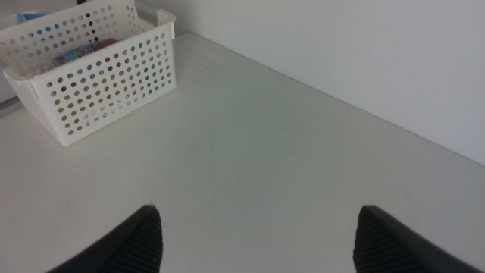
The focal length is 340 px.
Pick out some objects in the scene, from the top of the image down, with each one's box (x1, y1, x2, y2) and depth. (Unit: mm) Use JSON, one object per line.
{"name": "white plastic basket", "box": [0, 0, 176, 146], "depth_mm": 537}
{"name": "colorful plastic package", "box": [53, 39, 120, 67], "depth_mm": 669}

